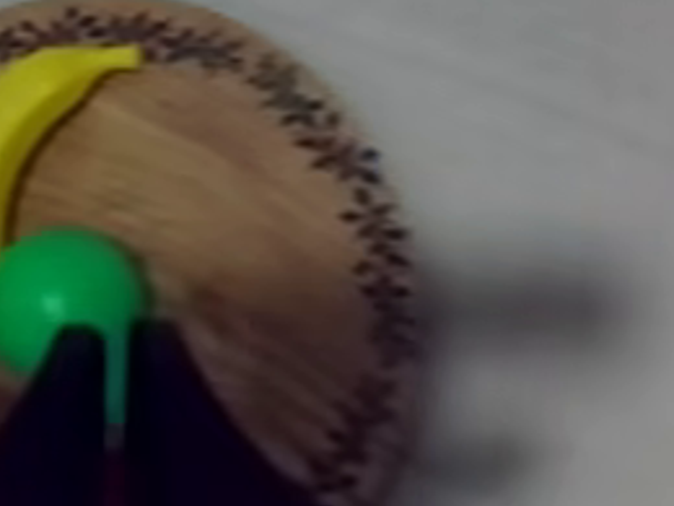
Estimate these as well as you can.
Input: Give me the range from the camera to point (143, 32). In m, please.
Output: About 0.452 m.
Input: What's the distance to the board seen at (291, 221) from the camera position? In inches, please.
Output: Somewhere near 16.9 in.
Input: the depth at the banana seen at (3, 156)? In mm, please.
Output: Roughly 420 mm from the viewpoint.
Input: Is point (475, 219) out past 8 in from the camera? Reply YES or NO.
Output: YES
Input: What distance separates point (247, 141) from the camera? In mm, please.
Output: Estimated at 440 mm.
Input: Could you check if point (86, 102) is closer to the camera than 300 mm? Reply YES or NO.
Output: NO
